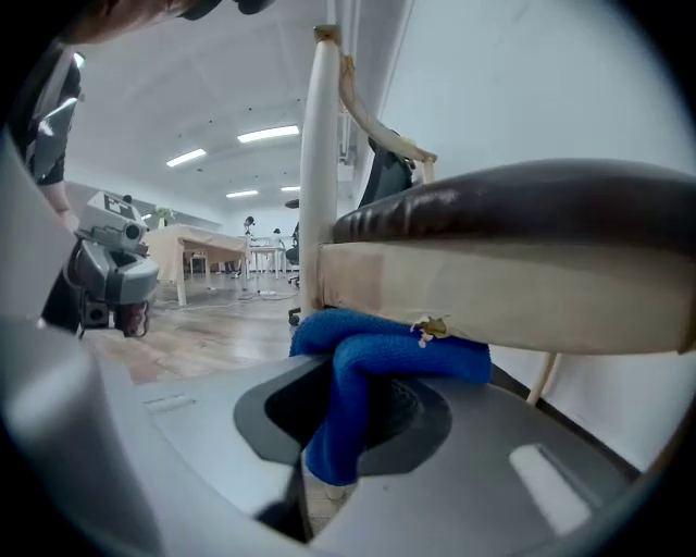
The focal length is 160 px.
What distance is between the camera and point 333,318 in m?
0.090

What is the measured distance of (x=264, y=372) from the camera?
0.065m

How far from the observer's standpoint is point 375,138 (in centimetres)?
28.0

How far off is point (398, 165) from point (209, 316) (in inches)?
64.91

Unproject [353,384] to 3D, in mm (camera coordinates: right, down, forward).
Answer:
(4, 59, 78)

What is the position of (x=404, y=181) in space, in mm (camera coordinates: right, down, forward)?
(344, -562, 892)

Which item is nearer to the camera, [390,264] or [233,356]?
[390,264]

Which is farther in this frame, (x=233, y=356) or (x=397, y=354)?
(x=233, y=356)

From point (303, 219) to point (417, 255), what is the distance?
0.251 feet

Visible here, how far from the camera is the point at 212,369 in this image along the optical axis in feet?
1.528

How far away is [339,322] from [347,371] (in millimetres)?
26

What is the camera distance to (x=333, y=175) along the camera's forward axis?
107mm

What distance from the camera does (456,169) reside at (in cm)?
55.4

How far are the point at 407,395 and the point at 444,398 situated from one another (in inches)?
0.64

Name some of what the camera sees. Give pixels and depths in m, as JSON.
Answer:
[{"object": "cloth", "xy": [374, 358], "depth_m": 0.074}, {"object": "leg", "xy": [321, 175], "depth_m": 0.104}]

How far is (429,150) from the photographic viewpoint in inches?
29.13

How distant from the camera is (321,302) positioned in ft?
0.356

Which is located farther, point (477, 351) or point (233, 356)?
point (233, 356)
